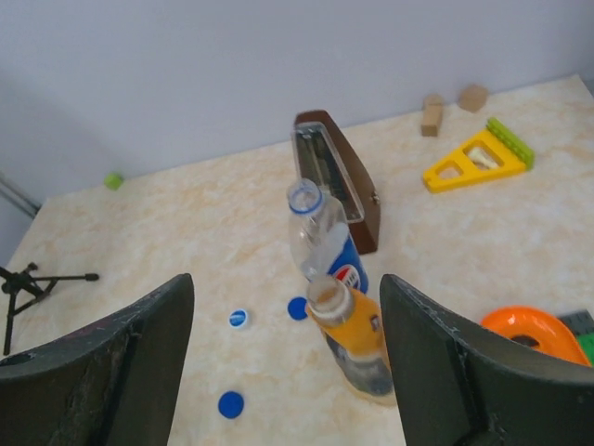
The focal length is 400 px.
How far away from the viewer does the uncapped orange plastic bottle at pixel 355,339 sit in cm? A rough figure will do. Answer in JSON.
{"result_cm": 31}
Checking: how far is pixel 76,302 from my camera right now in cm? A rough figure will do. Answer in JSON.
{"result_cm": 69}
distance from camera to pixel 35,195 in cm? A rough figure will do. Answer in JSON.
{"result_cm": 95}
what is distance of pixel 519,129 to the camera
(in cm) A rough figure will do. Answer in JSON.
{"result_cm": 61}
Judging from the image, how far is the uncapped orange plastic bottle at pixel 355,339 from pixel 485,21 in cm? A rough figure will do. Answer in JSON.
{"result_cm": 53}
